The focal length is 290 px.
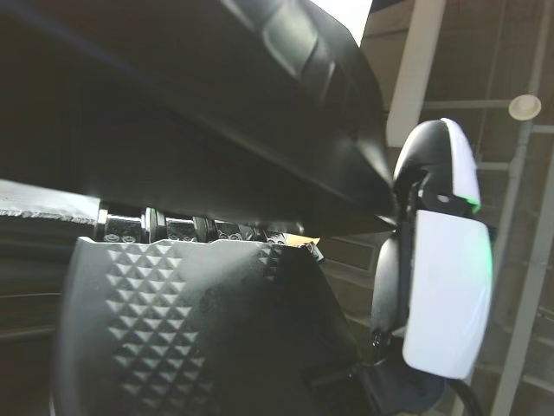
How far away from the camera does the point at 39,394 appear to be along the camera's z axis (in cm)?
41.6

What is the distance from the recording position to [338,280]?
1.77 metres

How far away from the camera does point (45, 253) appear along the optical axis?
340 mm

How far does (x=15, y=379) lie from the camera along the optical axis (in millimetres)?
404

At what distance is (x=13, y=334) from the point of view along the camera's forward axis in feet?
1.36

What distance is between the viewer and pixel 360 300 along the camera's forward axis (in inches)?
71.27

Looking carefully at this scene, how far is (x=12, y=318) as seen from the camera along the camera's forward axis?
41.8 centimetres

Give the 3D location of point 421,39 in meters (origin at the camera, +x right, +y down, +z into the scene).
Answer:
(0.919, -1.279, 1.908)

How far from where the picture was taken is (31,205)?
0.31 meters

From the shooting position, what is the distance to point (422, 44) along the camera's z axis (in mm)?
1910
